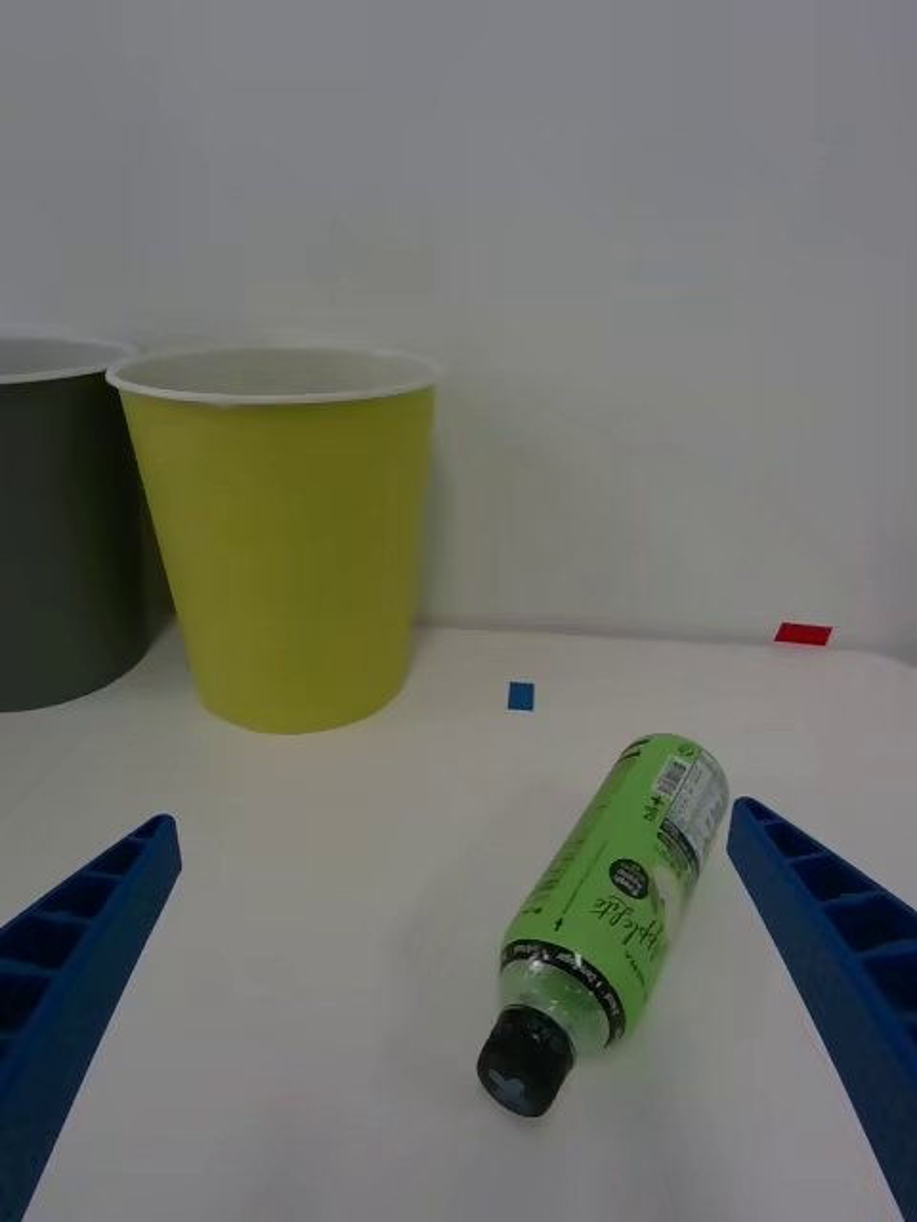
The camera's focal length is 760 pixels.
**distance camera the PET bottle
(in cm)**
Approx. 31.1 cm

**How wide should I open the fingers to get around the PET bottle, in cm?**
Approx. 6.1 cm

